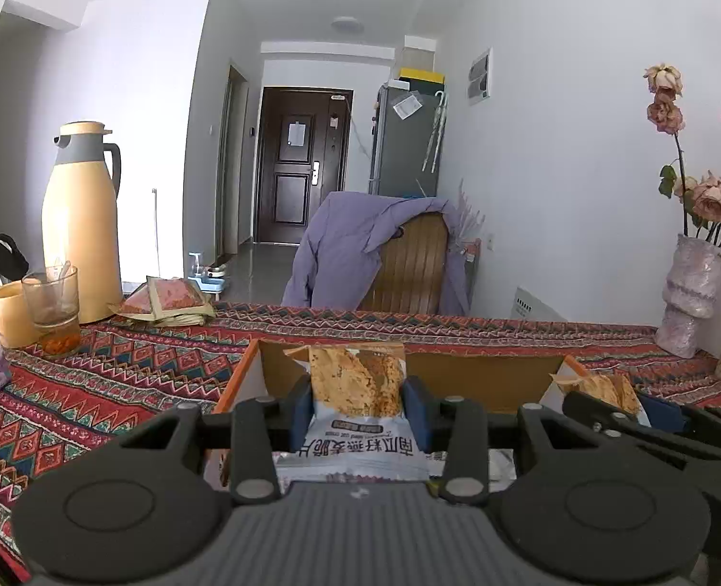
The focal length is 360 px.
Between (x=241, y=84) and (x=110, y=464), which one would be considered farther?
(x=241, y=84)

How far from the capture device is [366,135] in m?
4.326

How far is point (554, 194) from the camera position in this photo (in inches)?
48.74

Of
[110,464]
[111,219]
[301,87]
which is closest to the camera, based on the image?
[110,464]

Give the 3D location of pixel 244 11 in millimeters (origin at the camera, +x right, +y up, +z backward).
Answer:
(-1173, 2844, -2650)

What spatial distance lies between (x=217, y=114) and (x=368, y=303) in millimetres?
2643

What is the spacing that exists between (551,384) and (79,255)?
64.9 centimetres

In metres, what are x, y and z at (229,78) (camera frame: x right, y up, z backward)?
(-1.320, 2.165, -2.972)

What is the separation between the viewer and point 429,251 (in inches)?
44.74

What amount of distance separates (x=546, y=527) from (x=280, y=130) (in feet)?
15.812

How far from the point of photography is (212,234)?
124.09 inches

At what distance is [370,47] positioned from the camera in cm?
359.2

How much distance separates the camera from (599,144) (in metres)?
0.937

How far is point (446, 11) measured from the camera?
230.6 cm

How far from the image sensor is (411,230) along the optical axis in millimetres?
1136

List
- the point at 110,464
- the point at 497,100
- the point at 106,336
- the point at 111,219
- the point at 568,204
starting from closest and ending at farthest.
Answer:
the point at 110,464
the point at 106,336
the point at 111,219
the point at 568,204
the point at 497,100

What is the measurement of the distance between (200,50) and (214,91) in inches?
20.43

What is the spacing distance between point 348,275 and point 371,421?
3.311 feet

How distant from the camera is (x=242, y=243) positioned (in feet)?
14.377

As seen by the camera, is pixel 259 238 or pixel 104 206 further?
pixel 259 238

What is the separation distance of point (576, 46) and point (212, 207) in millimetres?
3073

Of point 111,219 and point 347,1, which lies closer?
point 111,219

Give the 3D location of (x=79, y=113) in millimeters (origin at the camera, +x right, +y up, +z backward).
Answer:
(-2310, 1483, -1986)
